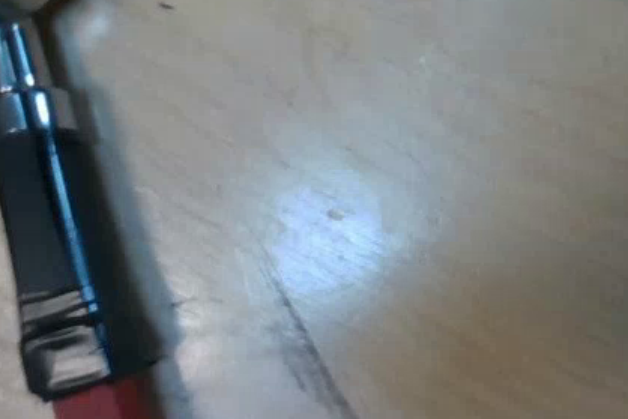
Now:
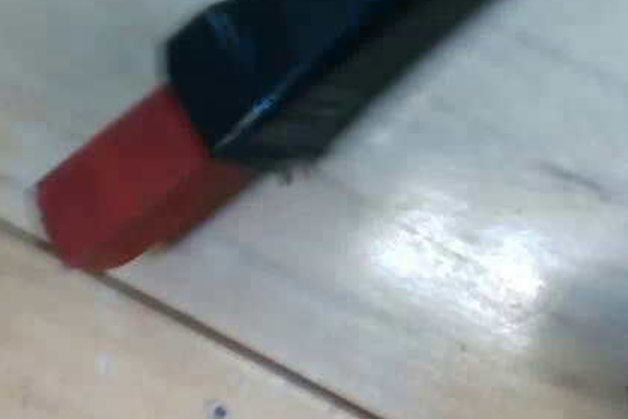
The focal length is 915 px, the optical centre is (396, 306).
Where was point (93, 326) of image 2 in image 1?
out of view
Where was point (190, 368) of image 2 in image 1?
out of view
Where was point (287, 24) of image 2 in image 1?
out of view
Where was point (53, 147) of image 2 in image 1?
out of view
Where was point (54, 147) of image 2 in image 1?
out of view
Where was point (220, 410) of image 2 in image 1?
out of view
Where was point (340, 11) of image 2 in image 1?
out of view
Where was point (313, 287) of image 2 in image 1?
out of view
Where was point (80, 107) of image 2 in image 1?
out of view
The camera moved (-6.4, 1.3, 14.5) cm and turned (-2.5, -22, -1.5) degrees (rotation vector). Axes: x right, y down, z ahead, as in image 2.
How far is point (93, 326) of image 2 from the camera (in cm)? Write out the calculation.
In image 1: out of view, so can't triangulate
Estimated depth ≈ 22.6 cm
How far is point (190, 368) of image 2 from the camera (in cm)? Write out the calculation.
In image 1: out of view, so can't triangulate
Estimated depth ≈ 21.5 cm
